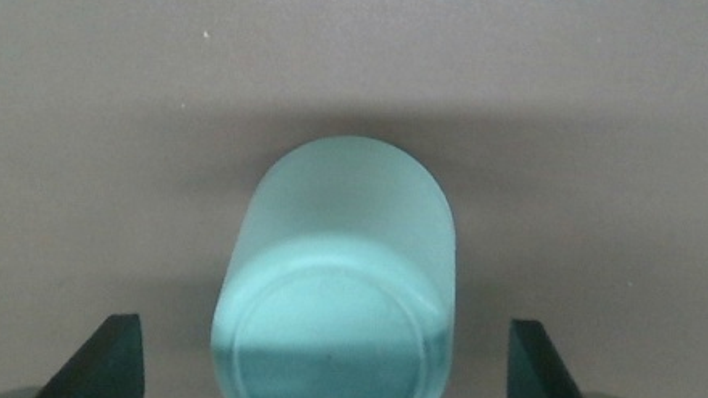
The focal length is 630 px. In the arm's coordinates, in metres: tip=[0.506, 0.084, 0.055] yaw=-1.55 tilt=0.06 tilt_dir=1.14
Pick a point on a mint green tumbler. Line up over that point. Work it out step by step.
Mint green tumbler: pixel (333, 315)
Where the gripper would land: (331, 335)
Gap right in the picture ~ 0.004 m
Gap up in the picture ~ 0.017 m
Picture right, in the arm's axes = (cos(yaw), sin(yaw)) = (cos(-1.55), sin(-1.55)) = (0.021, -1.000)
Picture up, in the arm's axes = (-sin(yaw), cos(yaw)) = (1.000, 0.021)
Move = gap right * picture right + gap up * picture up = 0.004 * (0.021, -1.000) + 0.017 * (1.000, 0.021) = (0.017, -0.004) m
New position = tip + move = (0.506, 0.084) + (0.017, -0.004) = (0.523, 0.080) m
Length of the move = sqrt(0.017**2 + (-0.004)**2) = 0.017 m
Lined up already (within 0.02 m)? 0.017 < 0.02, so yes
